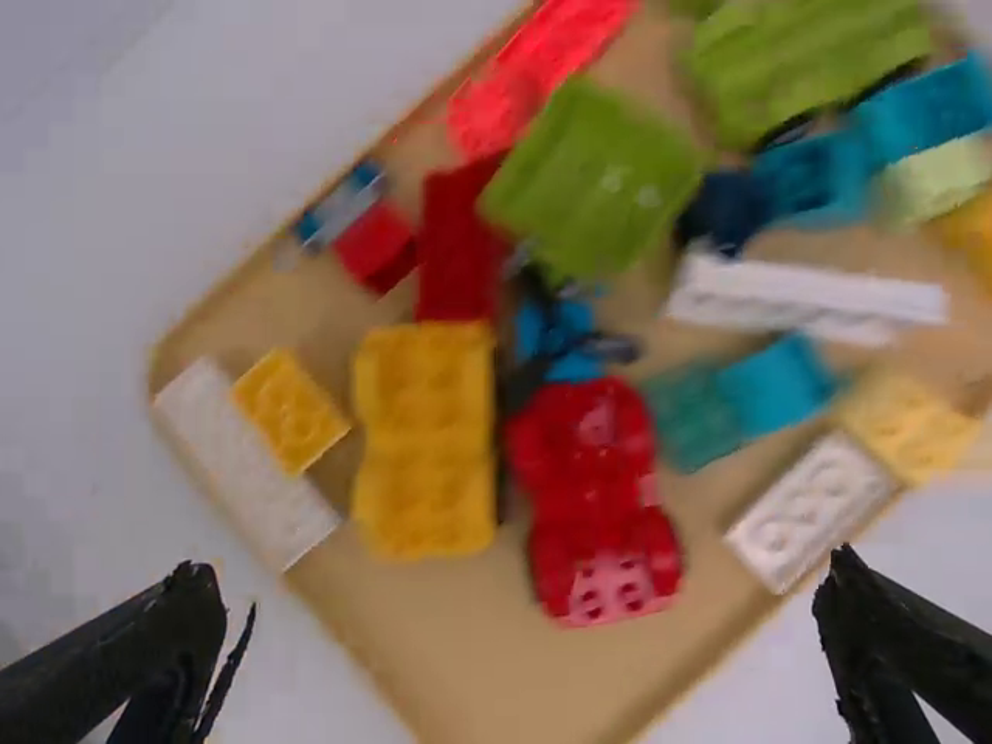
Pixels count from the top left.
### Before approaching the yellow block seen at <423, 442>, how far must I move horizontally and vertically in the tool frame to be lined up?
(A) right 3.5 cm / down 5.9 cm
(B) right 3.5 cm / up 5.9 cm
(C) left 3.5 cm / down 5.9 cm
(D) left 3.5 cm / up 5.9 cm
(C)

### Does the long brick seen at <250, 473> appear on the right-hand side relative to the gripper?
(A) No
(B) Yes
(A)

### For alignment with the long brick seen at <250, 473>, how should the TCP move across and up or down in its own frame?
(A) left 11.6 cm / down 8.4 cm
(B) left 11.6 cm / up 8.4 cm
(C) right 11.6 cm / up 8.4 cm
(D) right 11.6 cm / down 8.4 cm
(A)

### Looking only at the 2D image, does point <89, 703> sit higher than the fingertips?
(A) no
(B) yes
(A)

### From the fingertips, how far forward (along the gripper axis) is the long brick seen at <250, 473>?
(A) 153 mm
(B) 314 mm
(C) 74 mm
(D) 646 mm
(A)

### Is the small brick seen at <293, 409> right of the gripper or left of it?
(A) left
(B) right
(A)

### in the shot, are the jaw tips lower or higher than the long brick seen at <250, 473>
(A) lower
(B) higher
(A)

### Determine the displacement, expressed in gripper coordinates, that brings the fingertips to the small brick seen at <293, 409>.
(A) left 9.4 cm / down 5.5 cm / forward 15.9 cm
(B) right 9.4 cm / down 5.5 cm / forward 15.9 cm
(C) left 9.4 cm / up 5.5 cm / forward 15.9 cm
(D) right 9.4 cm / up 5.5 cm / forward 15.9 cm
(A)

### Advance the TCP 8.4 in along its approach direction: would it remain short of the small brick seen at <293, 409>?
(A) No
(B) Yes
(A)

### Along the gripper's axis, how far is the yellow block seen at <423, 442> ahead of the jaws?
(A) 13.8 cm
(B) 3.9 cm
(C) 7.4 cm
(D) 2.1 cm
(A)

